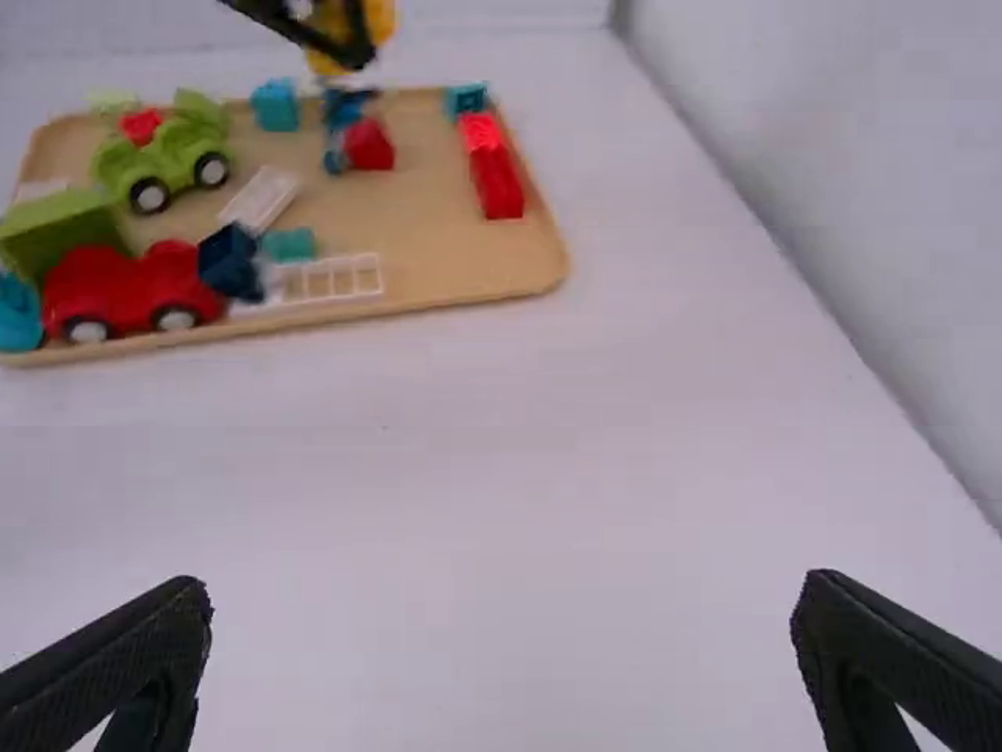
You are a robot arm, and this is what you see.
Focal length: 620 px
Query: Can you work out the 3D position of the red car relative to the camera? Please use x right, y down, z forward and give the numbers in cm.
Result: (-21.9, -5.6, 36.1)
